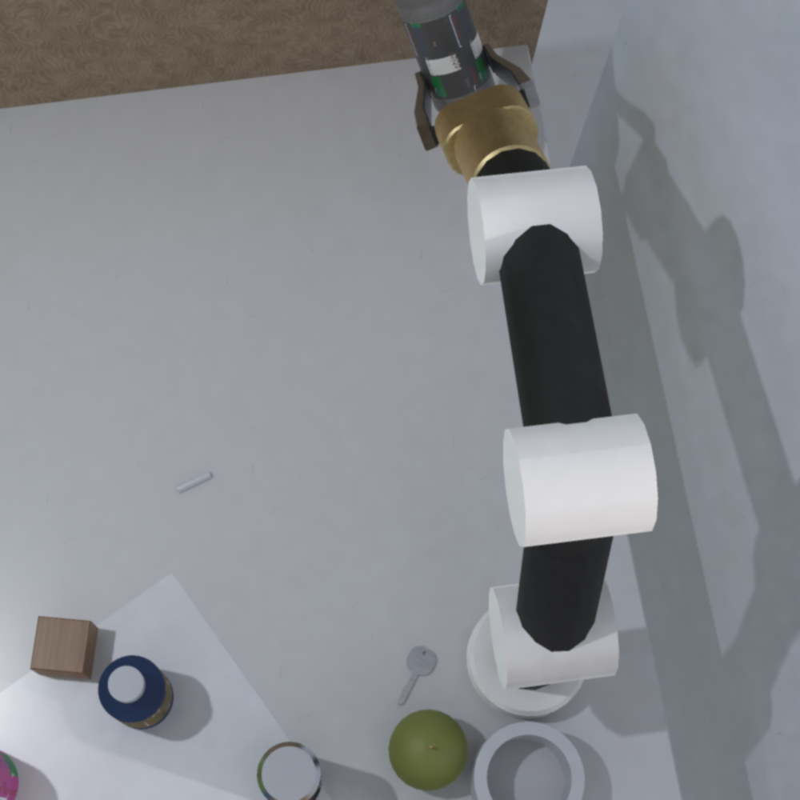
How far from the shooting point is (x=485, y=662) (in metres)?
1.398

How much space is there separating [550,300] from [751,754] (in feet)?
2.142

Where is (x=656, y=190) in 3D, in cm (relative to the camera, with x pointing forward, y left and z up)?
(159.9, -26.9, 21.9)

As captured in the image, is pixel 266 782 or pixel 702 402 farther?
pixel 702 402

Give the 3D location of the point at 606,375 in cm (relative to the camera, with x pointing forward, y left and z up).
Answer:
(195.1, -26.4, 3.1)

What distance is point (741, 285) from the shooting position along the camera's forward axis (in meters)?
1.366

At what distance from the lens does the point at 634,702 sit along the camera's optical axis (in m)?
1.428

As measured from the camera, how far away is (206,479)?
1468 millimetres

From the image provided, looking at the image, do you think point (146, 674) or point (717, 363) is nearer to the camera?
point (146, 674)

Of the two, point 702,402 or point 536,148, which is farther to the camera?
point 702,402

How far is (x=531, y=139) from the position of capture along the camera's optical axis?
1.260 metres

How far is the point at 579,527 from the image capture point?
40.87 inches

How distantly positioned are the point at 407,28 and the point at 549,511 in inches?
22.32

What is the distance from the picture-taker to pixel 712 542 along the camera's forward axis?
5.168 ft

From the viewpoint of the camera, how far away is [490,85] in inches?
56.66

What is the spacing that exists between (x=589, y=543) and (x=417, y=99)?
1.661ft

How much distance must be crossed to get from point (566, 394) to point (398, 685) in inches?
18.11
